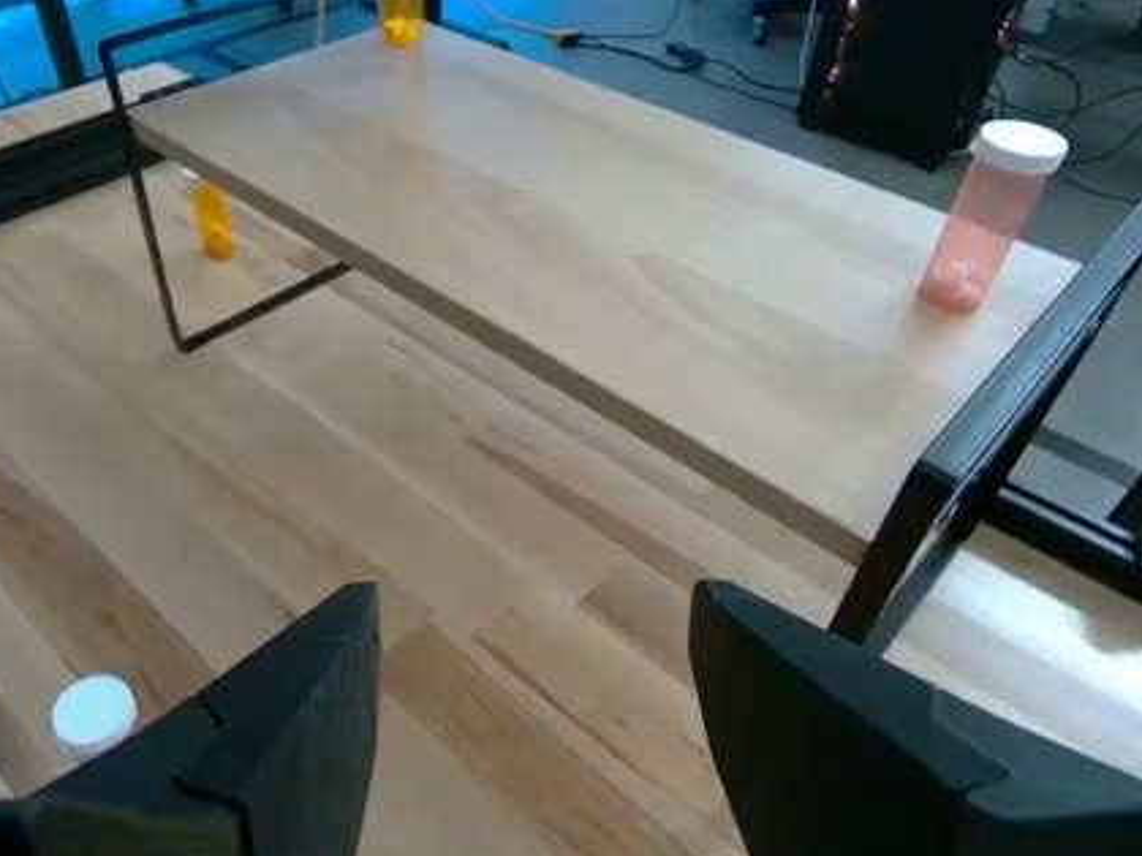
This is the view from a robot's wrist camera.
how wide the pink bottle @ (1021, 150) is (centimeters)? Approx. 2.5 cm
distance camera the pink bottle @ (1021, 150)
Use centimeters. Approx. 28.3 cm
